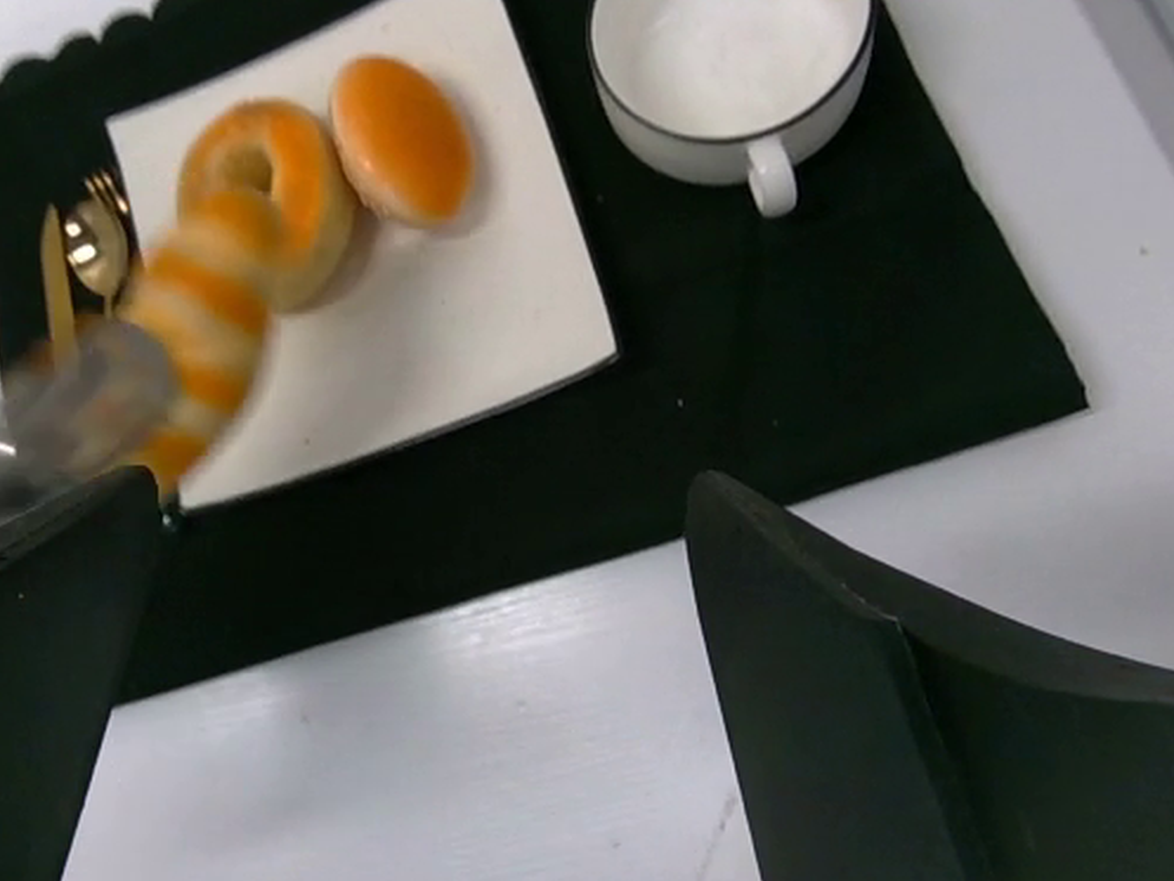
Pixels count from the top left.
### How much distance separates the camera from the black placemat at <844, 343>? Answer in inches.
14.0 inches

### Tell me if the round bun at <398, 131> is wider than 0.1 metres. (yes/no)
no

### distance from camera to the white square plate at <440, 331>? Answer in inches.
16.0 inches

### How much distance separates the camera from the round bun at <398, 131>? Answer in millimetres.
388 millimetres

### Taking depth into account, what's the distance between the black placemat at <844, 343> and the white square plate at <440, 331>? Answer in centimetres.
16.4 centimetres

